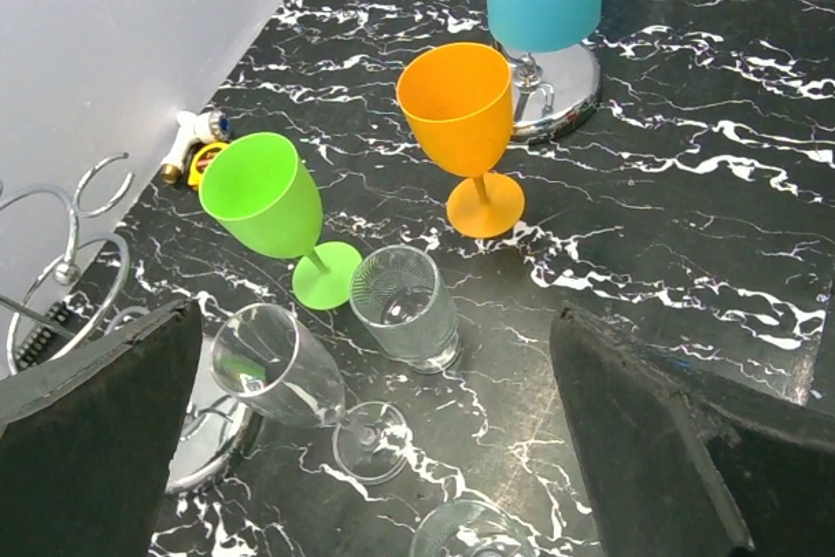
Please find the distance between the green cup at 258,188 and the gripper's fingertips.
363 mm.

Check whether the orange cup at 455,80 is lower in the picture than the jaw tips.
No.

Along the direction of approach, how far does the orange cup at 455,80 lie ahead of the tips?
320 mm.

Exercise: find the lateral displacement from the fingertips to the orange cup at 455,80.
61 mm right.

